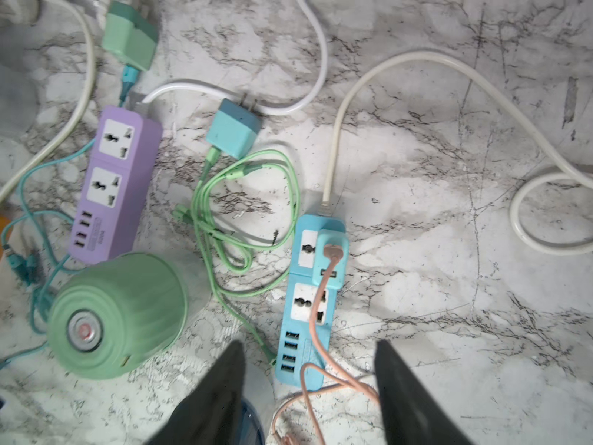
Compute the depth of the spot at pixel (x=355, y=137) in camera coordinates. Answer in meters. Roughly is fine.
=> About 0.26 m
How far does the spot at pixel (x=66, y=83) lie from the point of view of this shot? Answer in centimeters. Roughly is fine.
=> About 32 cm
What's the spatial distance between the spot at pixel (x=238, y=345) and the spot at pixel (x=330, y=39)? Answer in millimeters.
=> About 289 mm
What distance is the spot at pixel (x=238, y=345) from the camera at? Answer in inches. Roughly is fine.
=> About 4 in
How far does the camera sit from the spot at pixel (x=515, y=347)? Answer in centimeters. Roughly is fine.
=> About 24 cm
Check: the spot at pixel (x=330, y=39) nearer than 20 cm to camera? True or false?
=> False
